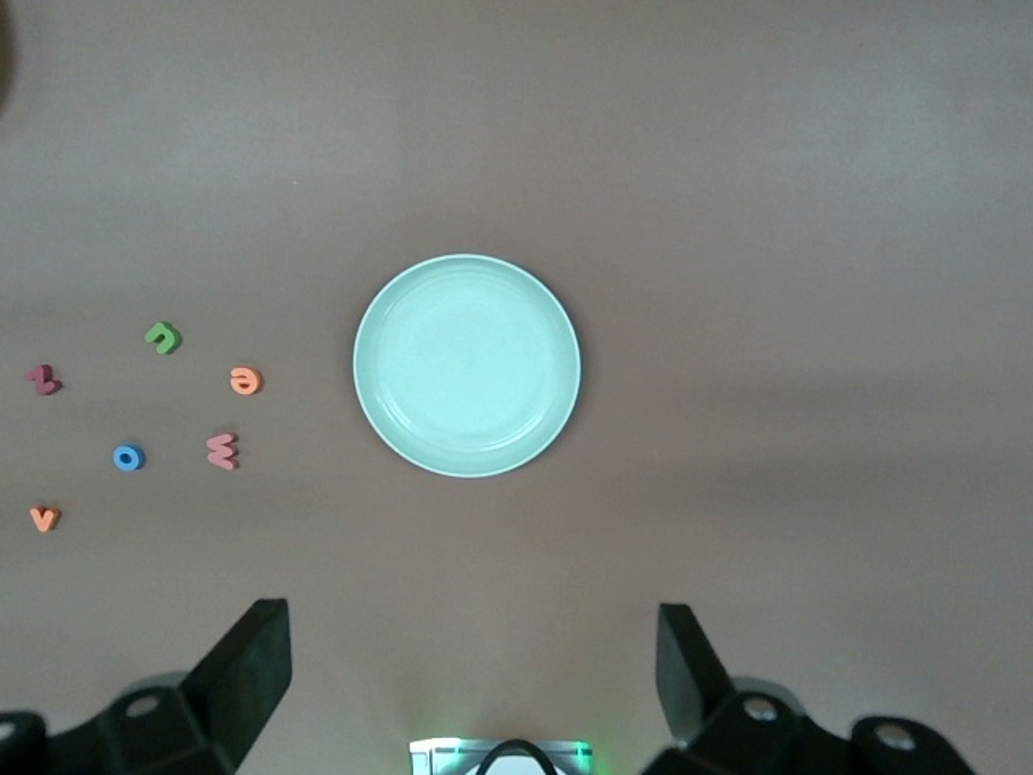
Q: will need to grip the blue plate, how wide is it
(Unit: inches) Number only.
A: 7.8
